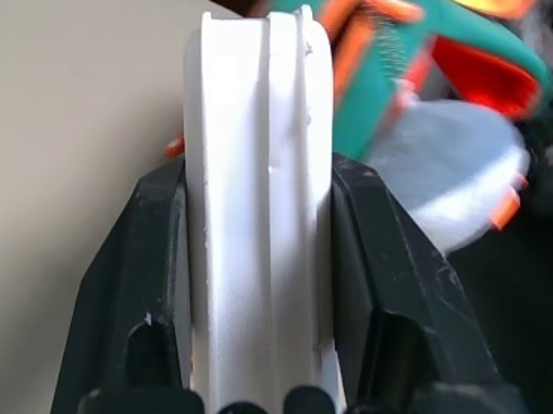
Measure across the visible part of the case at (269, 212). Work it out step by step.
Real span ≈ 2.6 cm
Endpoints: (190, 215), (328, 210)
Apparent span = √((328 − 190)² + (215 − 210)²) = 138 px
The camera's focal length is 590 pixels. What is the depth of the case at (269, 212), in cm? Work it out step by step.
Depth = focal length × real span / apparent span = 590 × 2.6 / 138 = 11.1 cm
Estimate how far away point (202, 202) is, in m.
0.11
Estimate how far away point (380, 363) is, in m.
0.08
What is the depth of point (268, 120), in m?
0.11
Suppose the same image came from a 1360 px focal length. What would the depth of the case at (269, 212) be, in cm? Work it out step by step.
Depth = focal length × real span / apparent span = 1360 × 2.6 / 138 = 25.6 cm
